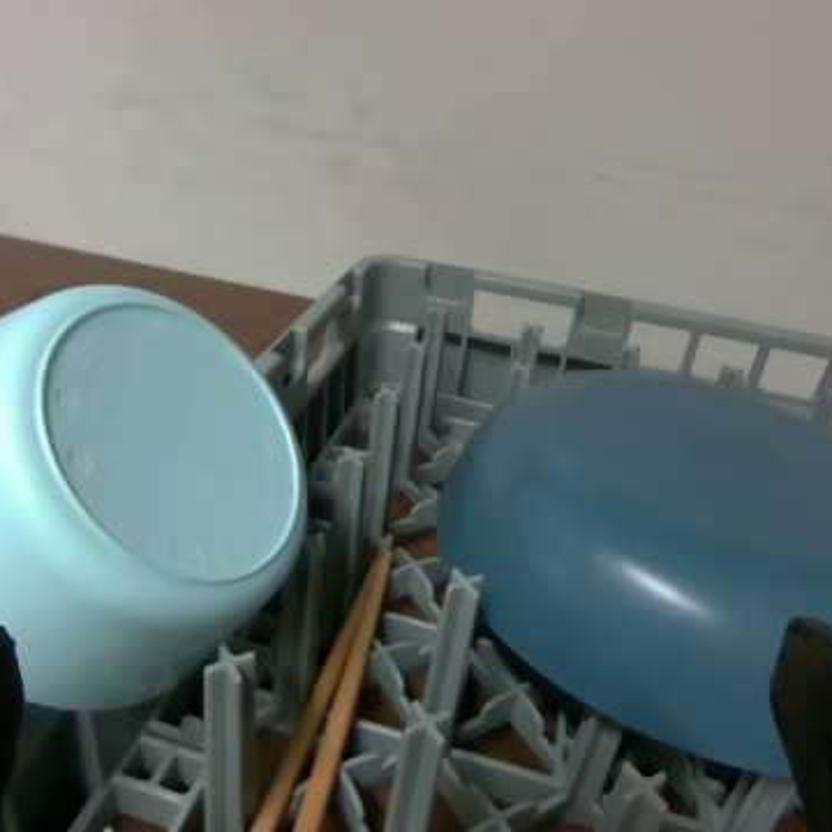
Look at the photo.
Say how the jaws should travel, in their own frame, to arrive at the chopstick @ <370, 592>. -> 1.1 centimetres left, 13.0 centimetres down, 18.5 centimetres forward
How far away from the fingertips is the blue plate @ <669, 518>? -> about 16.8 centimetres
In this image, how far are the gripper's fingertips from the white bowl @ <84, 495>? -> about 10.2 centimetres
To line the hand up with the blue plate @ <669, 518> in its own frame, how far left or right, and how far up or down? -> 8.7 centimetres right, 5.8 centimetres down
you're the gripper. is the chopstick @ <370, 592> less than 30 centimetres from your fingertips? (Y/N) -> Y
